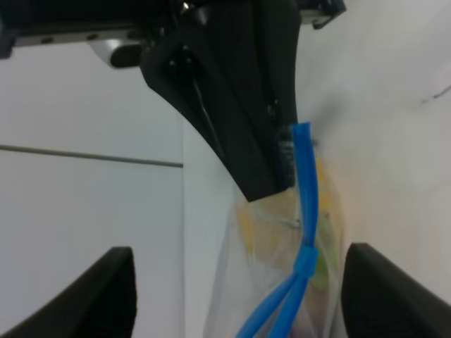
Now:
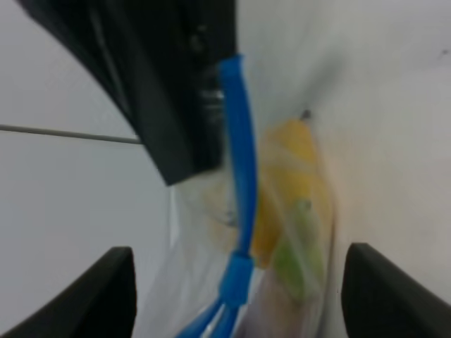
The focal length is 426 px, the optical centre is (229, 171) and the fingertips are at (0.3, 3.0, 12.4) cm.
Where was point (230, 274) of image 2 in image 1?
[302, 257]
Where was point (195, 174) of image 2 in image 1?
[272, 195]
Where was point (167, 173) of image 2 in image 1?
[248, 195]
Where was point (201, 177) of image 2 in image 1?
[276, 197]
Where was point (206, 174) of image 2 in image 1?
[280, 195]
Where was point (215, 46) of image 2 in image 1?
[286, 113]
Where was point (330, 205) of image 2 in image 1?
[342, 215]
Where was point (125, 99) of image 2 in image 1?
[218, 145]
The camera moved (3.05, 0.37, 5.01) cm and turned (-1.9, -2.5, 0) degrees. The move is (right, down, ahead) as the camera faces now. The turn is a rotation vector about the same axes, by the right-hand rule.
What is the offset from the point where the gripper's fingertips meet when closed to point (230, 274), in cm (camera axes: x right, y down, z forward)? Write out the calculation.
In image 1: (302, 257)
Lens distortion: small
Without the rotation = (302, 257) rotated by (1.9, 2.5, 0) degrees = (321, 243)
Disparity in x = 321 − 230 = 91 px
Pixels from centre = 321 − 229 = 92 px
Depth = (focal length × move right − pixels from centre × move ahead) / disparity = (426 × 3.05 − 92 × 5.01) / 91 = (1299.3 − 460.92) / 91 = 838.38 / 91 = 9.2 cm
Right of the camera = (x − centre x) × depth / focal length = (230 − 229) × 9.2 / 426 = 0.0 cm
Down from the camera = (y − centre y) × depth / focal length = (274 − 171) × 9.2 / 426 = 2.2 cm
Offset = (right, down, depth) − fingertips = (0.0, 2.2, 9.2) − (0.3, 3.0, 12.4) = (-0.3, -0.8, -3.2) cm
Between the fingers? no
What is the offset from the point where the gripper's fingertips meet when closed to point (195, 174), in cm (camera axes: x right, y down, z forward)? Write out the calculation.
In image 1: (272, 195)
Lens distortion: small
Without the rotation = (272, 195) rotated by (1.9, 2.5, 0) degrees = (291, 181)
Disparity in x = 291 − 195 = 96 px
Pixels from centre = 291 − 229 = 62 px
Depth = (focal length × move right − pixels from centre × move ahead) / disparity = (426 × 3.05 − 62 × 5.01) / 96 = (1299.3 − 310.62) / 96 = 988.68 / 96 = 10.3 cm
Right of the camera = (x − centre x) × depth / focal length = (195 − 229) × 10.3 / 426 = -0.8 cm
Down from the camera = (y − centre y) × depth / focal length = (174 − 171) × 10.3 / 426 = 0.1 cm
Offset = (right, down, depth) − fingertips = (-0.8, 0.1, 10.3) − (0.3, 3.0, 12.4) = (-1.1, -2.9, -2.1) cm
Between the fingers? no
